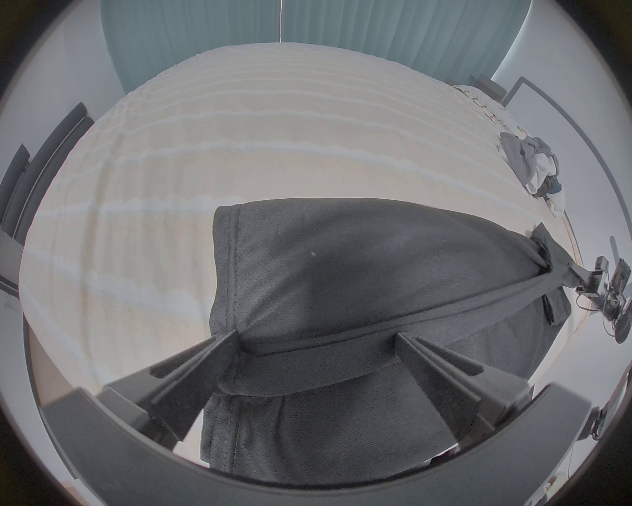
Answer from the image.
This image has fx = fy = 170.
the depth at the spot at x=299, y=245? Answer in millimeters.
109 millimeters
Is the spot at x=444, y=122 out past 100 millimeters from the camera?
yes
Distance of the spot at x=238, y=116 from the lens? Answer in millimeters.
172 millimeters
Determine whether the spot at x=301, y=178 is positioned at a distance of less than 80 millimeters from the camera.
no
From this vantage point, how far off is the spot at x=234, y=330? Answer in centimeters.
8.5 centimeters
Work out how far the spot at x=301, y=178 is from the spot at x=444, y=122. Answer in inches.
15.6 inches
